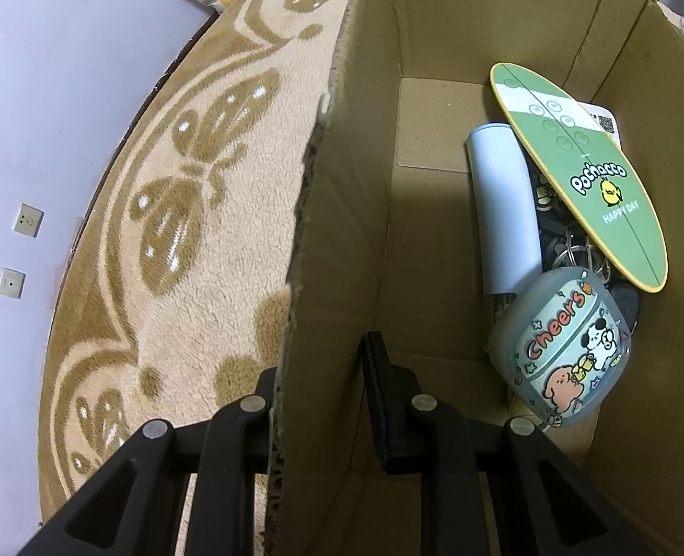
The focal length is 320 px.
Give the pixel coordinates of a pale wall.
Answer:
(26, 101)

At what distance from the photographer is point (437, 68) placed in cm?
16.1

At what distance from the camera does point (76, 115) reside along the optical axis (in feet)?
2.03

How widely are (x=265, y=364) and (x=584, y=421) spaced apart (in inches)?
7.10

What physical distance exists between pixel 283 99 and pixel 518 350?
0.719ft

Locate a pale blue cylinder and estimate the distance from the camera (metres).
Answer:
[504,211], 0.127 metres

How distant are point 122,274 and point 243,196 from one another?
0.444ft

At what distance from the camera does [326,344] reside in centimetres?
7.8

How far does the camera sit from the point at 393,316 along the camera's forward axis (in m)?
0.15

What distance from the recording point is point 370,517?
135mm

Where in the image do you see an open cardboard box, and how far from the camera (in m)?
[444, 22], 0.124 m

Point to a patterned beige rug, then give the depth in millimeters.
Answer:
[214, 242], 199 millimeters

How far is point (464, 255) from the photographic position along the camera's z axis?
0.499 feet

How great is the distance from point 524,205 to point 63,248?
1.17m

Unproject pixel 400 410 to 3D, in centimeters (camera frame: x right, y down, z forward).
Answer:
(1.5, 3.5, 7.9)

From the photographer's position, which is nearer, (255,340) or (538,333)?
(538,333)

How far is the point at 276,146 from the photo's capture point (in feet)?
0.66

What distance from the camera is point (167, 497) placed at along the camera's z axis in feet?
0.17

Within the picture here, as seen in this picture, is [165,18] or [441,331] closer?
[441,331]

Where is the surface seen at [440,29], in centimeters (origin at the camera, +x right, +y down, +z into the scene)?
(5.4, -13.2, 12.9)

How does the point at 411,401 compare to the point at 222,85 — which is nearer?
the point at 411,401
